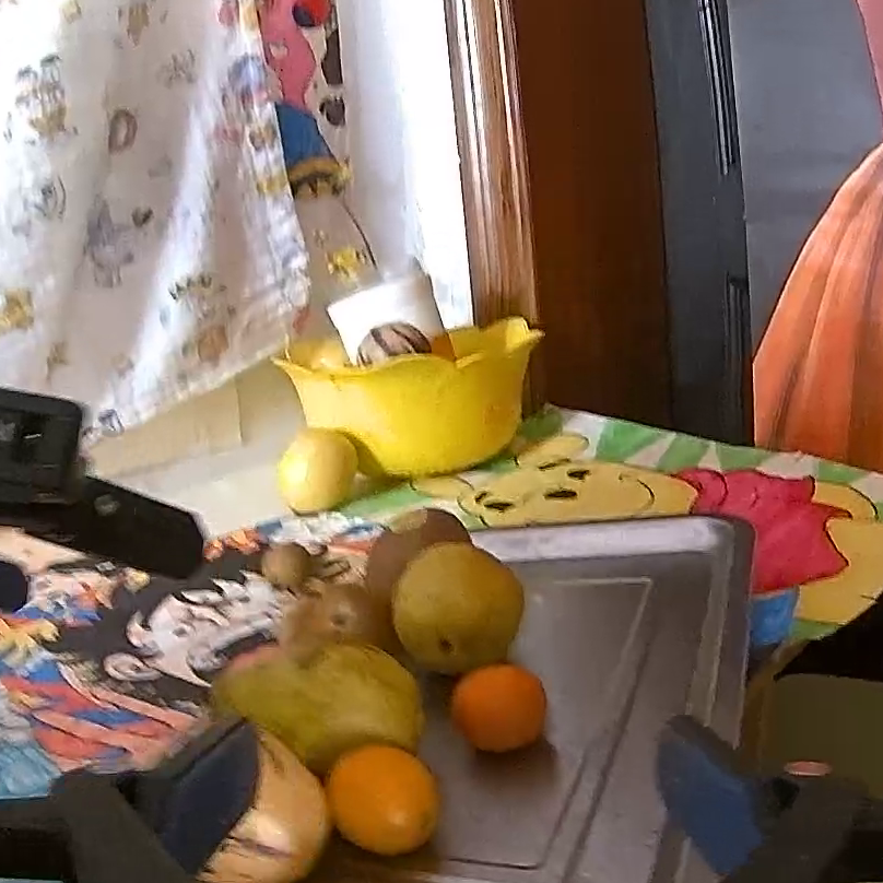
As seen in the photo, which lies farther from the camera: the yellow bowl or the metal tray?
Answer: the yellow bowl
Estimate the yellow round fruit located at (318, 467)'s real width, not how big it looks in the image. Use inches.
Answer: about 2.2 in
In the real world, how wide is the smooth orange fruit located at (379, 788) in inches?
Answer: about 1.3 in
Can you tell me whether the yellow round fruit located at (318, 467) or the smooth orange fruit located at (379, 788) is closer to the camera?
Answer: the smooth orange fruit
